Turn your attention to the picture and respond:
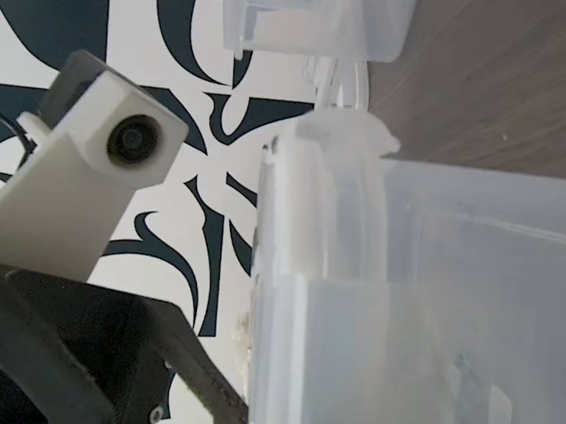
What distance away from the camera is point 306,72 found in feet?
2.514

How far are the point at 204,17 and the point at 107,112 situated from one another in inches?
24.63

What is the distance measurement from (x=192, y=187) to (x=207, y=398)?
1.935 ft

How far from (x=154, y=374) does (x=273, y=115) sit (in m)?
0.592

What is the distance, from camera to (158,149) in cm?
20.3

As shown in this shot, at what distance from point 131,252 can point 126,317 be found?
56.2 cm

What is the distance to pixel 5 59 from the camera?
756 millimetres

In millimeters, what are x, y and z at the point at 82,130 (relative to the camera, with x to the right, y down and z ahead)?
(-65, -26, 189)

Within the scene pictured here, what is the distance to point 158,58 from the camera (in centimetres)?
76.4

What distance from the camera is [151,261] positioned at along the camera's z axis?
75.2 centimetres

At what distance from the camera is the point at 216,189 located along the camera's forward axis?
2.491 ft

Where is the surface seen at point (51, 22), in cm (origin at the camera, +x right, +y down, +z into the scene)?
(-30.1, -24.0, 76.1)

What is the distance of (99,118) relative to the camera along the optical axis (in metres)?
0.188

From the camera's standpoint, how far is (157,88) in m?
0.763

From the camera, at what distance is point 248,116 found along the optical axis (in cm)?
76.4

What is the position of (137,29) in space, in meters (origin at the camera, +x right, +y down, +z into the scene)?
(-0.194, -0.239, 0.765)

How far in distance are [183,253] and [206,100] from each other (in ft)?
0.677
